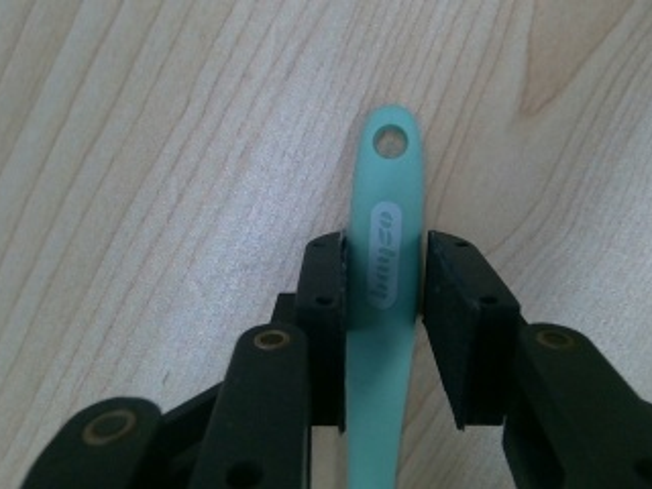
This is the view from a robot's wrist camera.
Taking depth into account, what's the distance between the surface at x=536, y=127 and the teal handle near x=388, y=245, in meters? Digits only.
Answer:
0.050
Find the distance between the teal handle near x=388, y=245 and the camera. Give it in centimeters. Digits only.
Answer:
8.9
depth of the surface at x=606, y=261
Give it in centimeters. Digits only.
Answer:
10.6
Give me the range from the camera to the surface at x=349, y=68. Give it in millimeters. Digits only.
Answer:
106
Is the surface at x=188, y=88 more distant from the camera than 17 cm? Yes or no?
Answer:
No
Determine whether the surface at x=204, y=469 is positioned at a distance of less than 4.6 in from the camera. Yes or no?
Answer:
Yes
